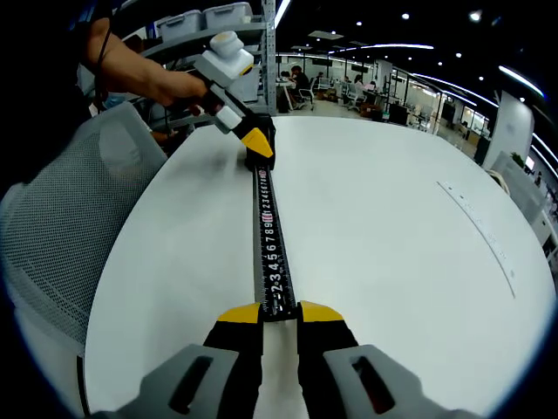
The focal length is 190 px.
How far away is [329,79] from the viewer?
4415 mm

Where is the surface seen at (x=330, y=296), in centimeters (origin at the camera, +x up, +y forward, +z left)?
(-6.8, 14.1, -4.1)

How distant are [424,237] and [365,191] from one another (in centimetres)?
10.9

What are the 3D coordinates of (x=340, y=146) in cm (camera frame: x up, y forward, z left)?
(15.4, 37.7, -13.0)

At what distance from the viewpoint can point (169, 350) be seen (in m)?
0.098

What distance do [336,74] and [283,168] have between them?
6.236m

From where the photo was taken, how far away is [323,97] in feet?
15.221

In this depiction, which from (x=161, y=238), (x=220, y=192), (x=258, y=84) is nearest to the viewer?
(x=161, y=238)

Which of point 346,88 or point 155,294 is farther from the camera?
point 346,88

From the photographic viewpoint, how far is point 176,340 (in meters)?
0.106

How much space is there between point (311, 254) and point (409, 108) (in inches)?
225.98

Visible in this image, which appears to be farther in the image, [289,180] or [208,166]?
[208,166]

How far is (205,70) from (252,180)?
189mm

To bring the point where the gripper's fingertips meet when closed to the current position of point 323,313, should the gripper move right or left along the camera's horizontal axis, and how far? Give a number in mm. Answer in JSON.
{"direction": "right", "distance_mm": 18}

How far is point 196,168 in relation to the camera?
1.011 ft

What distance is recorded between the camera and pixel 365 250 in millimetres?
175

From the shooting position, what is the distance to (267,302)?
0.114 m

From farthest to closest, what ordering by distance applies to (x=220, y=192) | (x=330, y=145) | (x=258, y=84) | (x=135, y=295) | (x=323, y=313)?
(x=258, y=84), (x=330, y=145), (x=220, y=192), (x=135, y=295), (x=323, y=313)

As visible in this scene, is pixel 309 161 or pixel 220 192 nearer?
pixel 220 192

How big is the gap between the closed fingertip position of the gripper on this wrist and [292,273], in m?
0.035

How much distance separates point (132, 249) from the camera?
0.560 feet

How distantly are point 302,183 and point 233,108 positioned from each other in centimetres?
14.8

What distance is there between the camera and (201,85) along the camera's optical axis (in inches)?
7.62

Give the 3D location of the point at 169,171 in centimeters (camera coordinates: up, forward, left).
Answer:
(8.7, 31.0, 22.3)

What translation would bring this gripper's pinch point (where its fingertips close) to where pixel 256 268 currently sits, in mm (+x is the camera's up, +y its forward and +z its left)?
(17, 26, 26)

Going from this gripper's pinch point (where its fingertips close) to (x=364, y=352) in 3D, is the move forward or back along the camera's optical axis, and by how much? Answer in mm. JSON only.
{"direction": "back", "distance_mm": 74}

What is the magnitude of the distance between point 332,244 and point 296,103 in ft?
14.572
